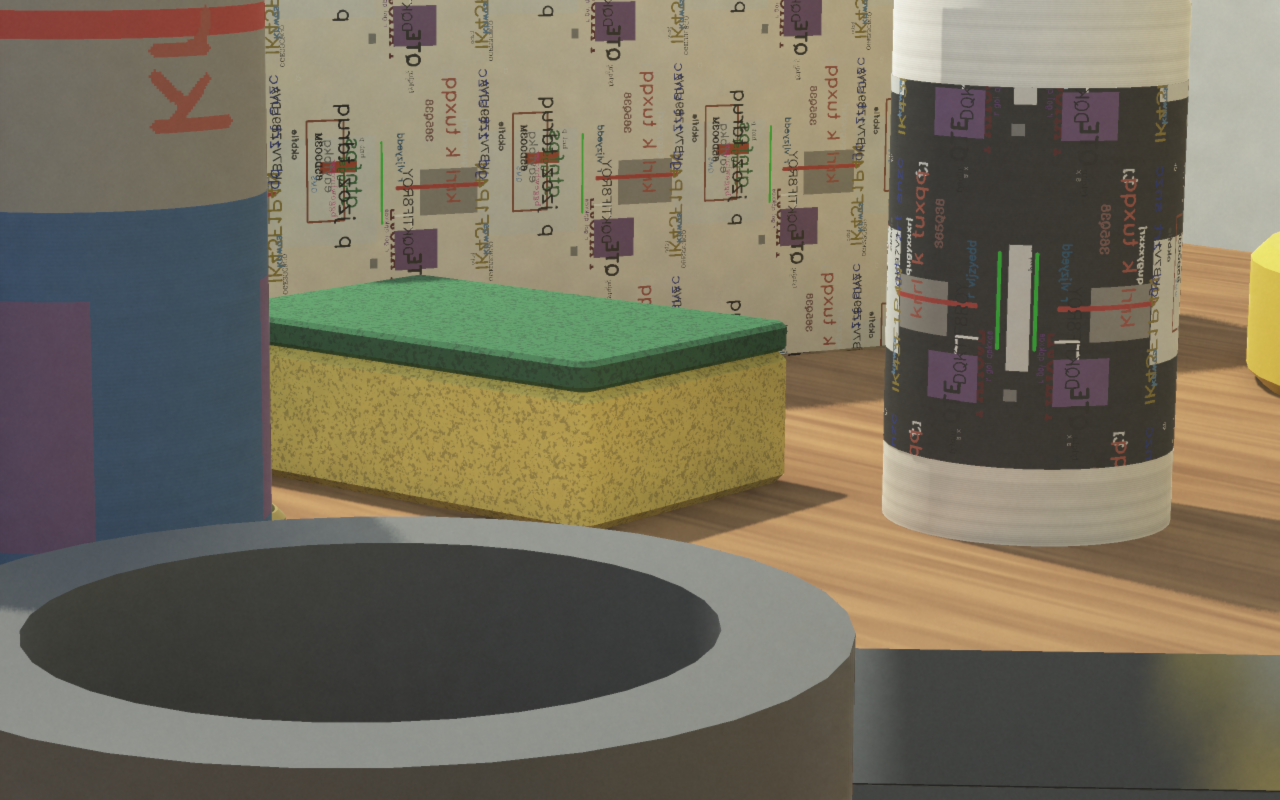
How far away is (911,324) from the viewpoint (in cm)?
58.4

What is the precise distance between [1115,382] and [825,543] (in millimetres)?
63

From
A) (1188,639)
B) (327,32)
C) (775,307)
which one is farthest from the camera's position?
(775,307)

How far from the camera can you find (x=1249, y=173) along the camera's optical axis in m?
3.586

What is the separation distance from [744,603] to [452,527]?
5.1 cm

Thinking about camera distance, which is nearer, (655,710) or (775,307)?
(655,710)

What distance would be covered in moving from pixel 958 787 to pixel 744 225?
38.3cm

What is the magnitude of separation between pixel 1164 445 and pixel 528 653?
0.823ft

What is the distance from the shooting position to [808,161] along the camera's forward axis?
0.779 meters

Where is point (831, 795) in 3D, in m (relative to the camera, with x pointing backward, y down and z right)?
(-0.314, 0.041, 0.020)

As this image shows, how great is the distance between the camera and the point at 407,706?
0.371 metres

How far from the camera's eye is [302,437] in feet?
2.050

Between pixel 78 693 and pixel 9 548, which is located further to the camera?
pixel 9 548

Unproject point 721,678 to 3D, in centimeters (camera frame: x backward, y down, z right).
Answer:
(-30.9, 2.9, 0.8)

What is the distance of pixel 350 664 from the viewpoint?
0.369 meters

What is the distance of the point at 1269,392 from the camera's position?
29.17 inches

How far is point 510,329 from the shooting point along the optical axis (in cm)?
61.4

